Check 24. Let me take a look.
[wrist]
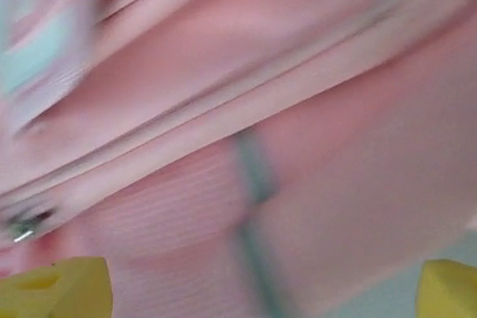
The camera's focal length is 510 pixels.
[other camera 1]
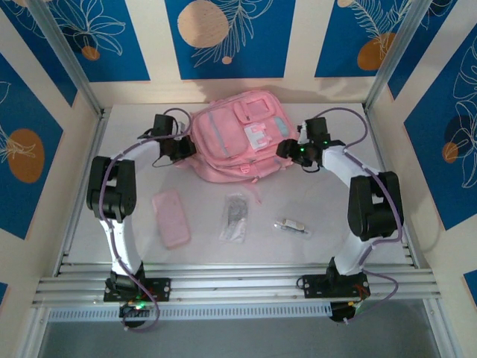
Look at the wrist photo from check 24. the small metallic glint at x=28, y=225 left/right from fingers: left: 3.3 inches
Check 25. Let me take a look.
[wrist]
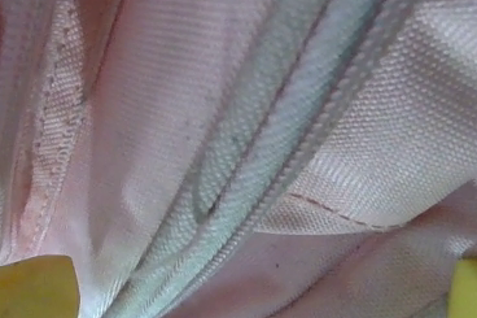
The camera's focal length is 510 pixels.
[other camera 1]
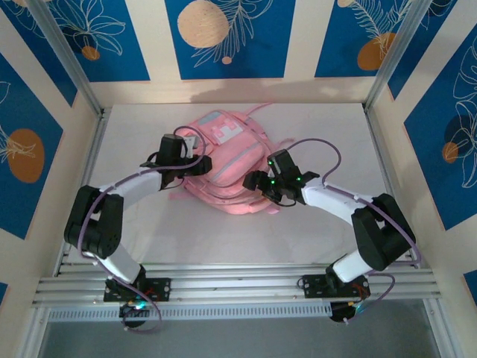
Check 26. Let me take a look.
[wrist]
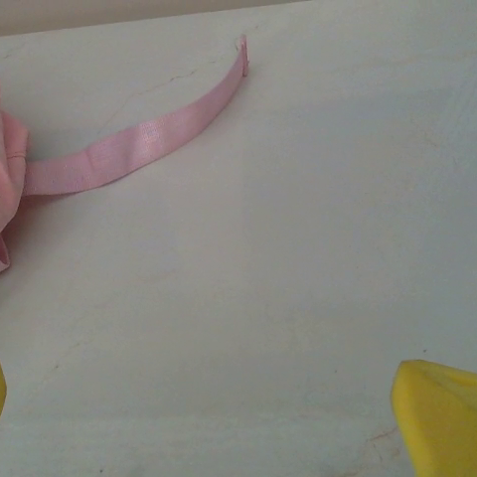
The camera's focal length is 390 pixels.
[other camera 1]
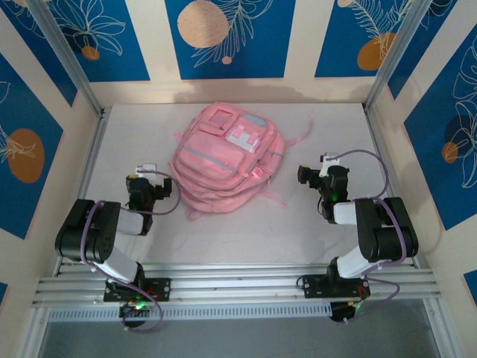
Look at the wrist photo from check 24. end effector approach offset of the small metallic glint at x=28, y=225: 2.9 inches
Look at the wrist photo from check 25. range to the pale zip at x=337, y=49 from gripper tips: 2.0 inches
